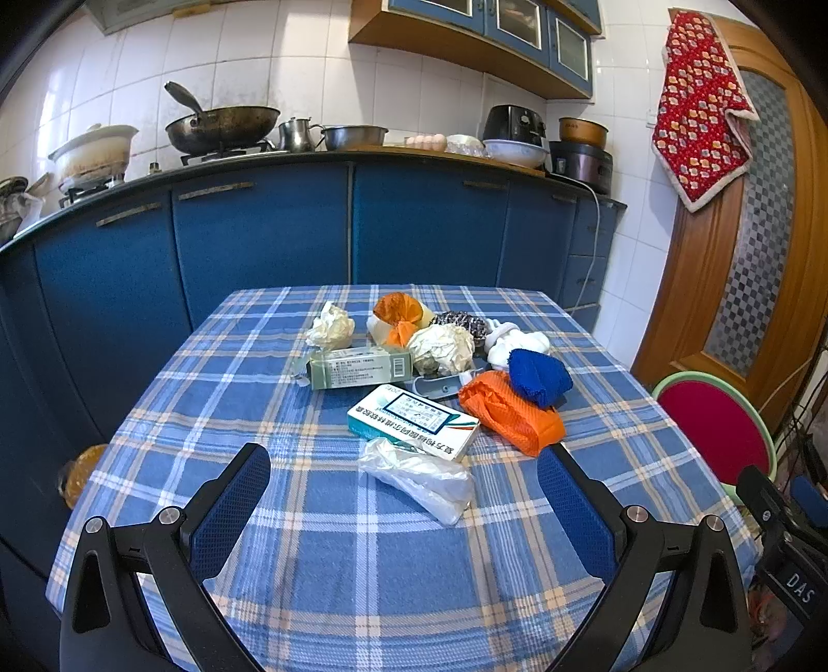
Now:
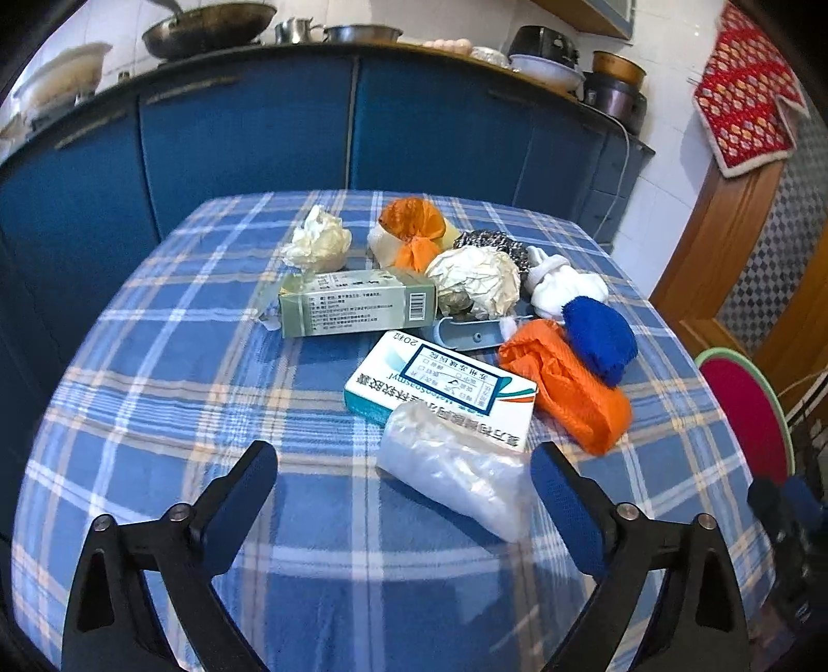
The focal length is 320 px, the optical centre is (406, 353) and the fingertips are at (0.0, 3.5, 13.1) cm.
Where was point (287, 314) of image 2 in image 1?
[315, 374]
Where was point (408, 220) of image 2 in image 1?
[394, 310]
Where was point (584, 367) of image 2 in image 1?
[519, 397]
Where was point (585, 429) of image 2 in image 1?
[523, 440]
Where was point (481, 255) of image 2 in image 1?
[442, 330]
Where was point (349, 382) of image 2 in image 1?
[350, 411]
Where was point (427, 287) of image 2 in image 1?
[404, 354]
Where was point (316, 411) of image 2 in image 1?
[334, 436]
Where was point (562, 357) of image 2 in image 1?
[501, 392]
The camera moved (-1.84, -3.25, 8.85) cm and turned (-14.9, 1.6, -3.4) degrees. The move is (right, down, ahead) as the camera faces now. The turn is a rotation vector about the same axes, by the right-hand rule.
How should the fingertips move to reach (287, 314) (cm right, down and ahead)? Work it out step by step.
Match in image 1: (315, 374)
Lens distortion: too large to triangulate
Estimated depth ≈ 15.4 cm
Right of the camera ≈ -6.1 cm
Down from the camera ≈ -2.0 cm
Offset = (right, down, depth) − fingertips = (-6.1, -2.0, 15.4) − (0.0, 3.5, 13.1) = (-6.1, -5.5, 2.3) cm
Between the fingers? no
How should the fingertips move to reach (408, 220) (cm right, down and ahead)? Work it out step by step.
Match in image 1: (394, 310)
Lens distortion: small
Corrected for the turn = (394, 310) rotated by (14.9, -1.6, 3.4) degrees = (389, 219)
Disparity in x = 389 − 408 = -19 px
Pixels from centre = 389 − 406 = -17 px
Depth = (focal length × move right − pixels from centre × move ahead) / disparity = (320 × (-1.84) − (-17) × 8.85) / (-19) = (-588.8 − (-150.45)) / (-19) = -438.35 / (-19) = 23.1 cm
Right of the camera ≈ 0.1 cm
Down from the camera ≈ -10.2 cm
Offset = (right, down, depth) − fingertips = (0.1, -10.2, 23.1) − (0.0, 3.5, 13.1) = (0.1, -13.7, 10.0) cm
Between the fingers? no
